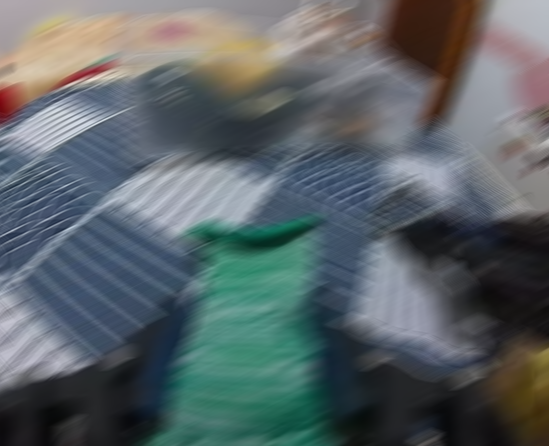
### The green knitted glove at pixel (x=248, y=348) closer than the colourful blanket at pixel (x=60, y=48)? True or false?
true

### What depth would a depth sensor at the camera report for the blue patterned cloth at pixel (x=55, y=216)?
14.0 cm

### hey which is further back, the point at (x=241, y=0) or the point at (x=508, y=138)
the point at (x=241, y=0)

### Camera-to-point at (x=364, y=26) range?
190.6 cm

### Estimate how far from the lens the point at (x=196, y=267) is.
14.3 cm

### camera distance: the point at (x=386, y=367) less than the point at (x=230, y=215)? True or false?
true

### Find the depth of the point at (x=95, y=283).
12.2 cm

